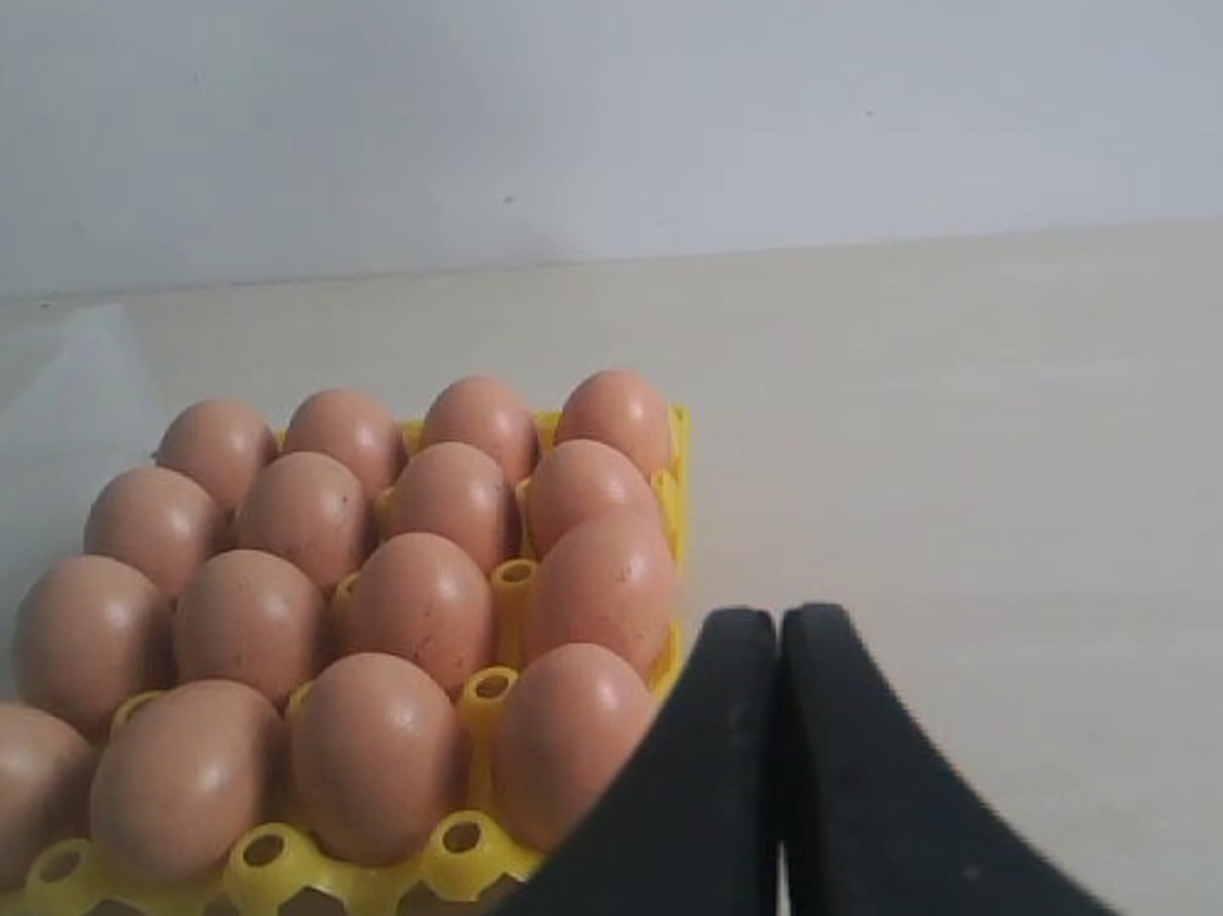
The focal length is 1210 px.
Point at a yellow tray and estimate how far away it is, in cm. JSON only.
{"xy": [276, 863], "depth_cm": 29.0}
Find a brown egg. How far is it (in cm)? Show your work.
Location: (374, 733)
Edges: (376, 654), (376, 863)
Size in the image = 863 - 654 = 209 px
Physical size ~ 5.0 cm
Depth = focal length * physical size / size in the image = 1210 * 5.0 / 209 = 28.9 cm
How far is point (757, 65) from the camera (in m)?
0.65
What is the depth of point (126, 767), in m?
0.29
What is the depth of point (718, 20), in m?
0.64
